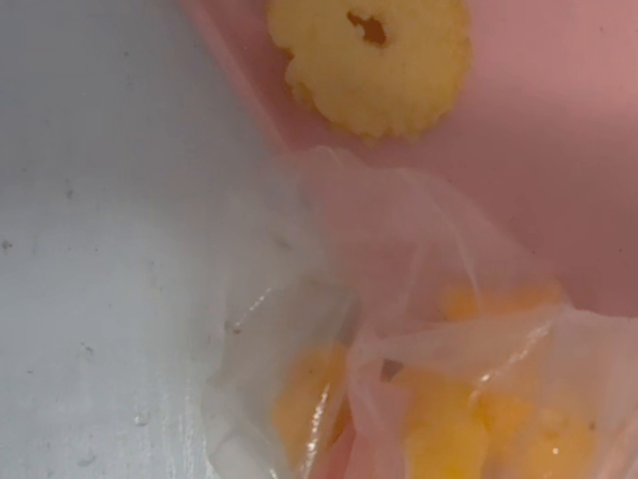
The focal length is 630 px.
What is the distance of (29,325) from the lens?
15.8 centimetres

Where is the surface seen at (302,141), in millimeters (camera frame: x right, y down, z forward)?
(-2, -20, 154)

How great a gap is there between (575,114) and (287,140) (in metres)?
0.073

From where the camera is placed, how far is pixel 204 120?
15.3 cm

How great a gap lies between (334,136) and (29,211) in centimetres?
6.1

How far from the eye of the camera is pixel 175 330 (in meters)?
0.162

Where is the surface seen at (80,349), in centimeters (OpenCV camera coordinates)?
(-4.7, 2.3, 16.1)

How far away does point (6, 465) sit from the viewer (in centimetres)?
16.4

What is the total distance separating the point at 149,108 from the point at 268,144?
0.023 m

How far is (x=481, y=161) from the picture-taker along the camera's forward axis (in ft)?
0.520

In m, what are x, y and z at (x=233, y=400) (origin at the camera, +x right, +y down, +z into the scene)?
(-0.017, 0.035, 0.158)

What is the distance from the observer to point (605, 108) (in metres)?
0.159

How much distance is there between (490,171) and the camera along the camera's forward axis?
0.523 ft

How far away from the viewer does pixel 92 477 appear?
0.546 ft

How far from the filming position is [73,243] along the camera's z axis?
15.6cm
